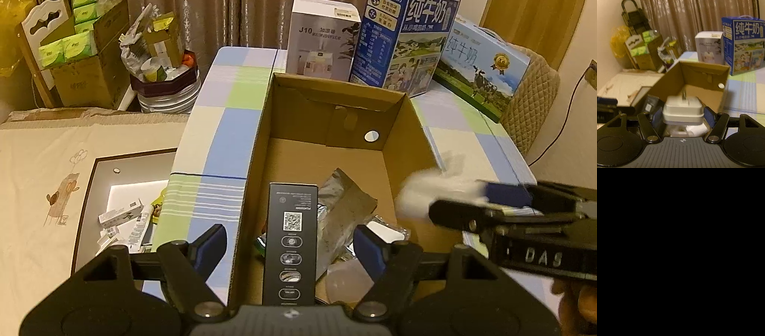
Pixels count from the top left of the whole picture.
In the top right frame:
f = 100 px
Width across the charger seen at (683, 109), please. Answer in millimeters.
35
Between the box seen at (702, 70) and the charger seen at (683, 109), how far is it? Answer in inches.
11.7
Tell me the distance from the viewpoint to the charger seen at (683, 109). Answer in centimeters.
12.3
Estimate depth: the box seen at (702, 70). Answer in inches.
15.7
